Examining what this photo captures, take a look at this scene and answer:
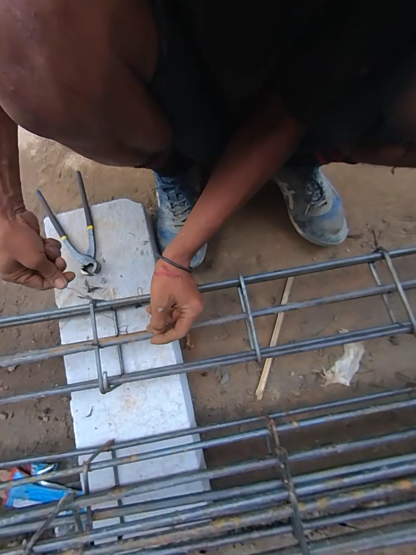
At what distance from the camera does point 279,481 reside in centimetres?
33.5

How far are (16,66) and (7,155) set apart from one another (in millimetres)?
221

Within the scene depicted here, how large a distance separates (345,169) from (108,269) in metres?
0.576

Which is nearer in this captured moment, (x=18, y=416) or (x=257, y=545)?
(x=257, y=545)

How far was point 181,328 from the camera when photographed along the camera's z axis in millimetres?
329

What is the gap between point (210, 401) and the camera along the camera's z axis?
0.492 m

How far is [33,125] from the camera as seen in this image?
165 millimetres

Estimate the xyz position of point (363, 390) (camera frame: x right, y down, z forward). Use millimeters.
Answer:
(309, 225, 483)

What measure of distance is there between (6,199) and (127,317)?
24.6cm

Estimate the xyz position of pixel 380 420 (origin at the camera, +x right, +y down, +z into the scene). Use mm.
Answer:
(335, 278, 472)

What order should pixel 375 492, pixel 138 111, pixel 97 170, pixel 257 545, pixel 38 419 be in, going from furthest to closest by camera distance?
pixel 97 170
pixel 38 419
pixel 257 545
pixel 375 492
pixel 138 111

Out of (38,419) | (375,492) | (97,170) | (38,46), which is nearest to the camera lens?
(38,46)

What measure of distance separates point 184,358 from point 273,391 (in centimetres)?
19.2

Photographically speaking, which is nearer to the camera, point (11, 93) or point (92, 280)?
point (11, 93)

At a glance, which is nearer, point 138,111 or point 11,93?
point 11,93

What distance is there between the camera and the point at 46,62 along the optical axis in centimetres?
13.4

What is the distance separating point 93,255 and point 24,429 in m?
0.377

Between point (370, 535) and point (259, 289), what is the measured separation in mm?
379

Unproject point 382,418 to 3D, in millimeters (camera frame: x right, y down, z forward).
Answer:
(339, 274, 471)

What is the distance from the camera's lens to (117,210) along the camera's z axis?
48.2 cm

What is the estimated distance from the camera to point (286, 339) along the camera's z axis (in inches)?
19.73

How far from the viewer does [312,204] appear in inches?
19.06

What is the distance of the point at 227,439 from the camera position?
13.86 inches
